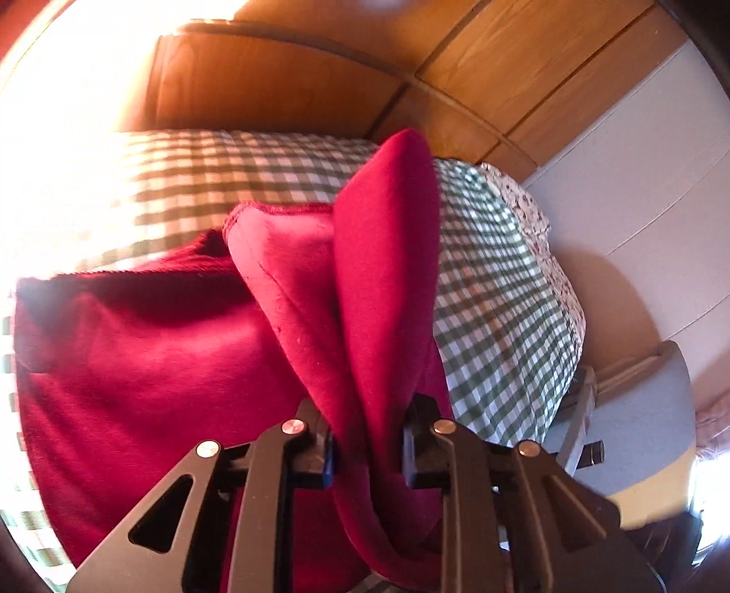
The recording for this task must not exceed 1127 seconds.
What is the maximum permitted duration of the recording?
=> 1127 seconds
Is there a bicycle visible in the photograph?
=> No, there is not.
please estimate depth for the spot at pixel (366, 127)
Use centimeters. Digits only.
=> 42.2
Is the spot at pixel (220, 218) nearer the camera than the spot at pixel (309, 326), or is it the reverse?
=> spot at pixel (309, 326)
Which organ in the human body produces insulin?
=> The pancreas
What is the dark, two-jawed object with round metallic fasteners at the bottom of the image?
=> It is a gripper.
please estimate depth for the spot at pixel (597, 321)
Use centimeters. Digits only.
=> 77.3
Please report the distance between the lens and the checked bed cover @ (492, 292). Use centimeters. Digits only.
=> 39.9
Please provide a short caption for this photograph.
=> Gripper holding folded fabric
